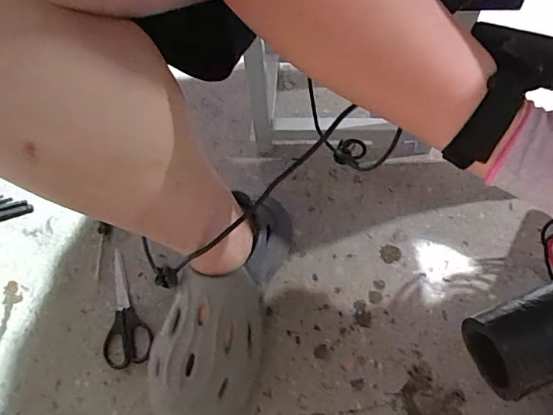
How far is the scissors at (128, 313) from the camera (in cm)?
59.0
